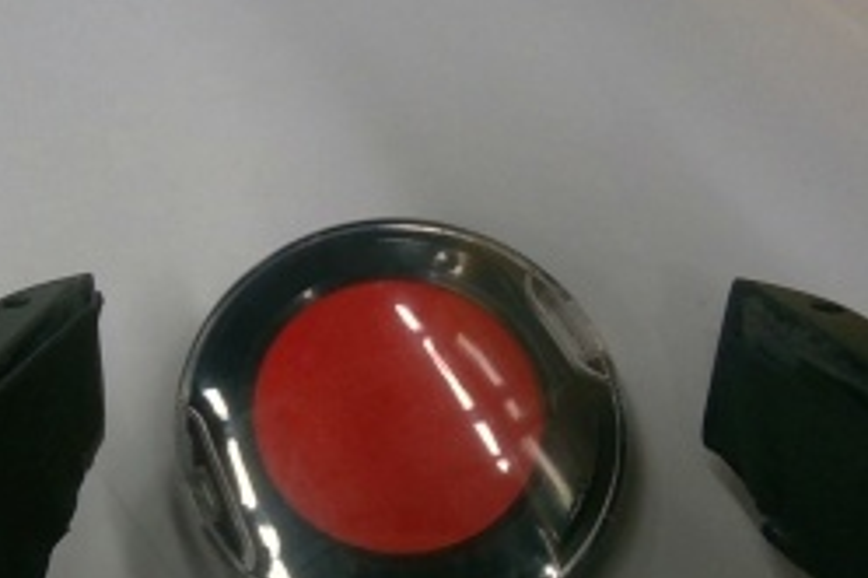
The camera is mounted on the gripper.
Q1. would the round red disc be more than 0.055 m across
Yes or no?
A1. No.

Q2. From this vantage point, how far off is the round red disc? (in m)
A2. Maybe 0.105 m.

